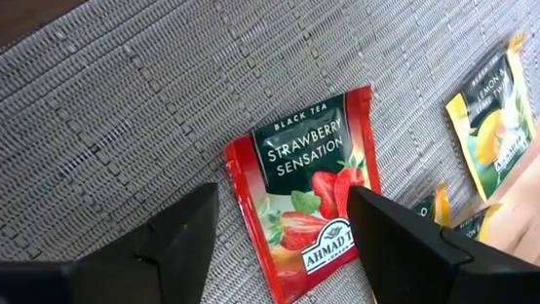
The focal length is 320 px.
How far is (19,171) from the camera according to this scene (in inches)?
3.15

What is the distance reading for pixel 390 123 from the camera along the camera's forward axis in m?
0.144

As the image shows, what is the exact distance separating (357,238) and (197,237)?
0.162ft

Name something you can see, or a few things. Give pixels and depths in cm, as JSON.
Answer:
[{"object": "red tea packet", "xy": [306, 197], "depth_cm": 12.3}, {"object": "yellow lemon packet", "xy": [491, 114], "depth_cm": 17.6}]

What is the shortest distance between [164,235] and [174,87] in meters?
0.046

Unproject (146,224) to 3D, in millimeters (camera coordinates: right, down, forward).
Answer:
(-29, 17, 74)

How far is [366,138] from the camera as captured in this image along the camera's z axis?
0.135 metres

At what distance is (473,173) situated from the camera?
0.181 metres

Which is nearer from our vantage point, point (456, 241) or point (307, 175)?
point (456, 241)

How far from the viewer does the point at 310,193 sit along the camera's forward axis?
0.124 meters

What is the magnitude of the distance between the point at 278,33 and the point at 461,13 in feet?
0.338

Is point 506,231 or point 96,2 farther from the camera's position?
point 506,231

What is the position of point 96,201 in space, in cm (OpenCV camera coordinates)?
(-5.1, 1.4, 9.1)

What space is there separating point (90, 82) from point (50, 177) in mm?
28

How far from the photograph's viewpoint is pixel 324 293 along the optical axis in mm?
147

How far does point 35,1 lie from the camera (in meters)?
0.074

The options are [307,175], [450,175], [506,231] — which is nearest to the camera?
[307,175]

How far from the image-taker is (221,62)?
10.0 cm
